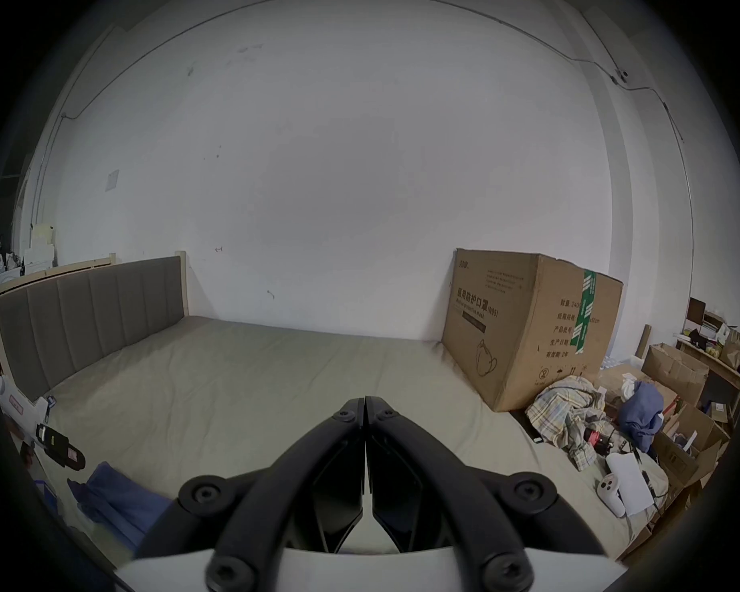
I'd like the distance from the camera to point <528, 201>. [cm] 102.3
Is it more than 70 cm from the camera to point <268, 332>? yes
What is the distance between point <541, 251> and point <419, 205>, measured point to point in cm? 78.6
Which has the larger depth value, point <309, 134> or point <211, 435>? point <309, 134>
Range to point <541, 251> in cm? 107.8
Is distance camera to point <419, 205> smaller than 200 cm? yes
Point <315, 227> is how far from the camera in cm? 106.0
